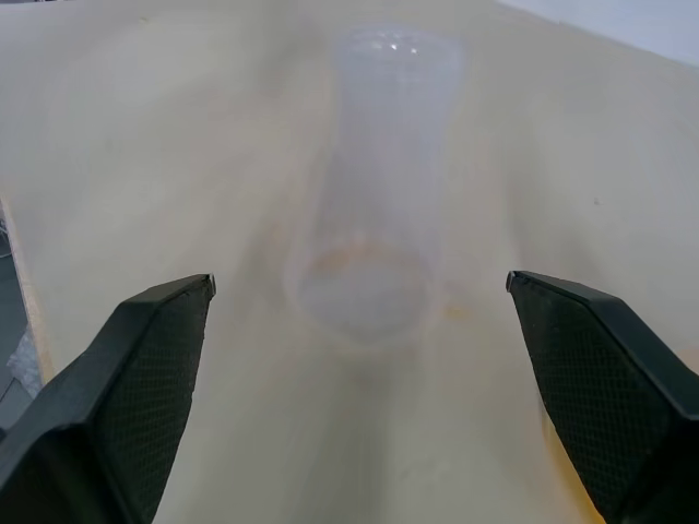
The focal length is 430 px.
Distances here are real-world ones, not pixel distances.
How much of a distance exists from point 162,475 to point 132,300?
3.0 centimetres

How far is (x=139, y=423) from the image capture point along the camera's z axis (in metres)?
0.06

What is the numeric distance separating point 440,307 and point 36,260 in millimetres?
195

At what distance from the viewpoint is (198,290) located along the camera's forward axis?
0.300 ft

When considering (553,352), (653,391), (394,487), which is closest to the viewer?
(653,391)

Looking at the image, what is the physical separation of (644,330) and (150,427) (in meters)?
0.08

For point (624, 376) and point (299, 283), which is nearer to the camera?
point (624, 376)

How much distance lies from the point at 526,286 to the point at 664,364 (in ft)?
0.12

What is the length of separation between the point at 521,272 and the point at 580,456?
42 mm

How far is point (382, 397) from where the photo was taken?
0.543 feet

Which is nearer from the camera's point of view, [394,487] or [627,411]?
[627,411]

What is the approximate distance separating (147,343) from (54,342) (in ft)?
0.48

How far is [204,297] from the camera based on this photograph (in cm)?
9.6

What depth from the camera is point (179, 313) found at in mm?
79

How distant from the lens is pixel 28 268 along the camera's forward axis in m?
0.20

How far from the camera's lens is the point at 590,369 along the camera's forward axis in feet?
0.23

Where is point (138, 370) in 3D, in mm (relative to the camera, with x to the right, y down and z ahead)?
(-30, 16, 63)

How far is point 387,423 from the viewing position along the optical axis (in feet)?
0.52

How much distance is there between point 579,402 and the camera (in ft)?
0.24

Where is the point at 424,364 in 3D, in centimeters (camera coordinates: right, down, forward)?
(3.3, 4.2, 17.5)

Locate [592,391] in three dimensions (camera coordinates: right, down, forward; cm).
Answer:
(4.0, 2.1, 6.9)

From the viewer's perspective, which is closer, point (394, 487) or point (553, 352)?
point (553, 352)

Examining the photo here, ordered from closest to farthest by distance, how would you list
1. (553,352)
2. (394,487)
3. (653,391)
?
(653,391)
(553,352)
(394,487)
